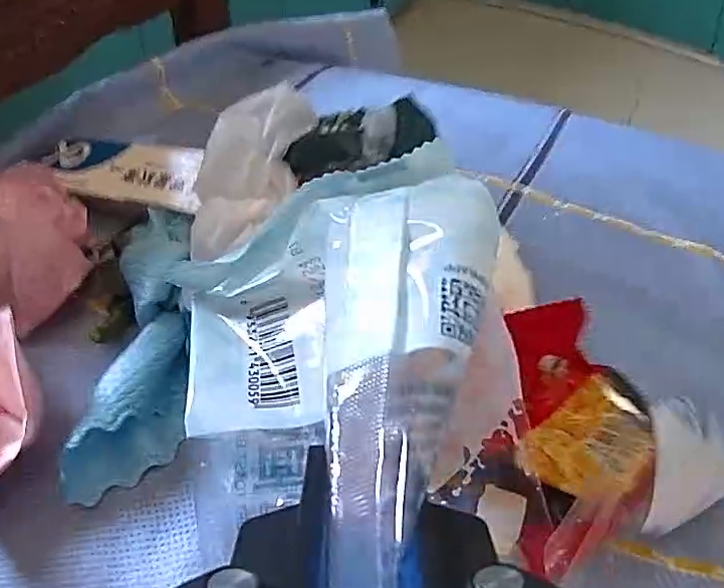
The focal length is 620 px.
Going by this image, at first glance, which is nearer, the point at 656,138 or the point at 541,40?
the point at 656,138

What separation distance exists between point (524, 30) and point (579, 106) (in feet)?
1.304

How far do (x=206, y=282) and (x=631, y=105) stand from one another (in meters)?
1.335

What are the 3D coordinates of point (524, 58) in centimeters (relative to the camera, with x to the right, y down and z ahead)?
(39.3, -57.3, 139.0)

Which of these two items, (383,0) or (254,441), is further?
(383,0)

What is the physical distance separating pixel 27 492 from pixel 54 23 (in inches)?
9.66

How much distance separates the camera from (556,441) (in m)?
0.170

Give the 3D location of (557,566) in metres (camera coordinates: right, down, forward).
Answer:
(0.056, 0.077, 0.157)

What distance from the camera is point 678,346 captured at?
219 mm

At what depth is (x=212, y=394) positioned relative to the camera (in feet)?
0.464

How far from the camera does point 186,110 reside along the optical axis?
37.0cm

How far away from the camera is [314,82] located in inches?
15.04

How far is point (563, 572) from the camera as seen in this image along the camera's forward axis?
15.9cm

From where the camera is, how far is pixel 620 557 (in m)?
0.162

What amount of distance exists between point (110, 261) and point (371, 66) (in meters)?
0.285

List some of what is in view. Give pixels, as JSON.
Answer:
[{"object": "clear barcoded packet", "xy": [345, 310]}]

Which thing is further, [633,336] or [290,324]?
[633,336]

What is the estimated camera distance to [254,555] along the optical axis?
8.7 centimetres
